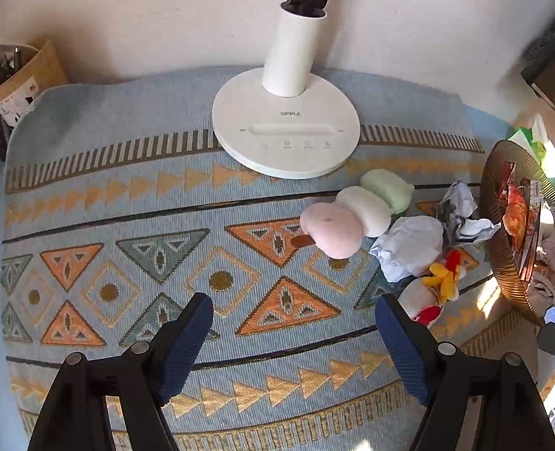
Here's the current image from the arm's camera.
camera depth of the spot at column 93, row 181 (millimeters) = 204
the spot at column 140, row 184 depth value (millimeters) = 211
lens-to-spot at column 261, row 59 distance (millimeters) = 277
